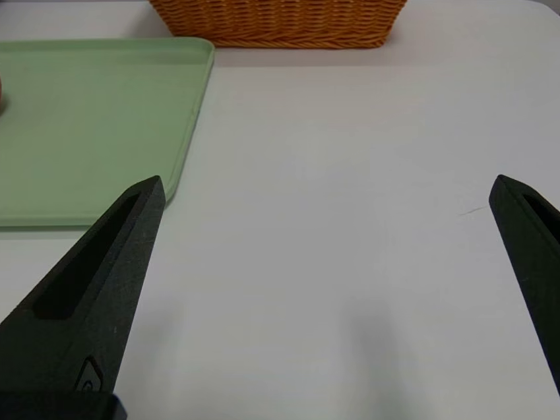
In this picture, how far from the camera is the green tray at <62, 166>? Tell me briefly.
Around 30.4 centimeters.
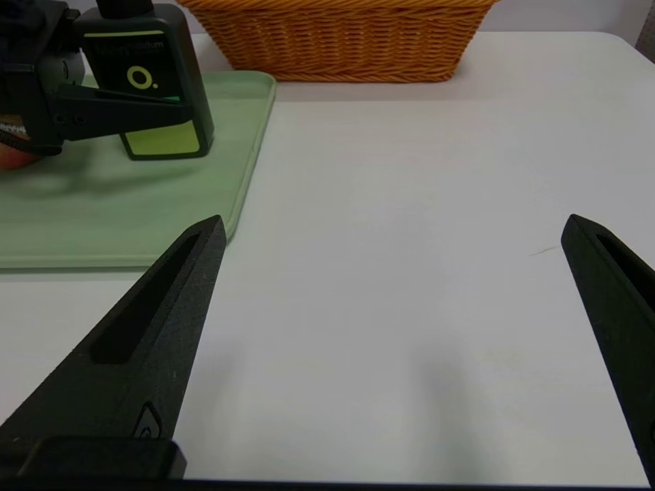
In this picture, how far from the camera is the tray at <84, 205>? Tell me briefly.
Around 31.3 centimeters.
